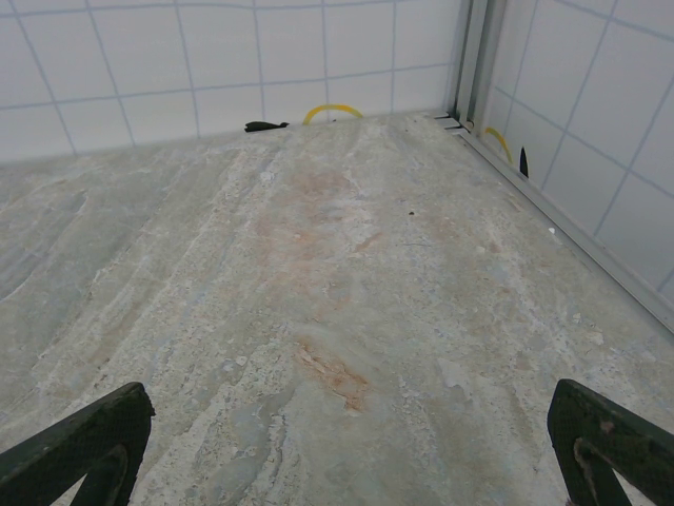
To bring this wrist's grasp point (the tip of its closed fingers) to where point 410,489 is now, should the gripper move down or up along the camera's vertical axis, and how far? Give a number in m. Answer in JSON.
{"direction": "down", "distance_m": 0.064}

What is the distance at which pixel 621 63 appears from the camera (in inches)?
12.21

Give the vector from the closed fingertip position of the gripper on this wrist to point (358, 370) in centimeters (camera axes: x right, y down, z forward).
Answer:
(0.7, 2.6, 12.0)

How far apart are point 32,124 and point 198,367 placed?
366 mm

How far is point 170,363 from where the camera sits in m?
0.22

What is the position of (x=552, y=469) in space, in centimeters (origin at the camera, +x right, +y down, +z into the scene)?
(9.1, 9.3, 17.6)

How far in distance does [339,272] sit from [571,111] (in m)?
0.27

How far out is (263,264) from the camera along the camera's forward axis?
0.910 feet

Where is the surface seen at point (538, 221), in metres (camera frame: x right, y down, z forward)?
(0.149, -0.024, 0.309)

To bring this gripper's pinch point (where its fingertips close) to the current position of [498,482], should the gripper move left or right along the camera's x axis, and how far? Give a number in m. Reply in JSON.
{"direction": "right", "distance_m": 0.065}

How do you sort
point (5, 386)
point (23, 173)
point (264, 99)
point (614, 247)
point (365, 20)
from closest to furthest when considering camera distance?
point (5, 386), point (614, 247), point (23, 173), point (365, 20), point (264, 99)

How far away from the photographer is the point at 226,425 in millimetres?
193

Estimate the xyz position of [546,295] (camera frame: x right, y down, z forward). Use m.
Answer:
(0.126, 0.026, 0.252)

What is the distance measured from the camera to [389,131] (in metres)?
0.43

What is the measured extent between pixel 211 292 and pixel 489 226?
7.96 inches

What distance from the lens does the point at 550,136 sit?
399 millimetres

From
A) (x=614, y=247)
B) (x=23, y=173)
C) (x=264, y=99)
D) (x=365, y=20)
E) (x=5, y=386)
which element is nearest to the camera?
(x=5, y=386)

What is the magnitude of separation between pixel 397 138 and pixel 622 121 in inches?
7.49

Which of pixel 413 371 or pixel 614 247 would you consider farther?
pixel 614 247

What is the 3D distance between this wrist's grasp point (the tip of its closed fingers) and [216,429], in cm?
12.3

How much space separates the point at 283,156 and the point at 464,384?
0.879 feet

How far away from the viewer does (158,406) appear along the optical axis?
7.89 inches

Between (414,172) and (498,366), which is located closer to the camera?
(498,366)

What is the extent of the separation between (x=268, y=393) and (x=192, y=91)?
35.4 centimetres

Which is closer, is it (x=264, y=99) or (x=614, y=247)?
(x=614, y=247)

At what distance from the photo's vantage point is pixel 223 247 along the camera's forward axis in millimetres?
292

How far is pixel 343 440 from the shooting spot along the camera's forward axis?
0.19m
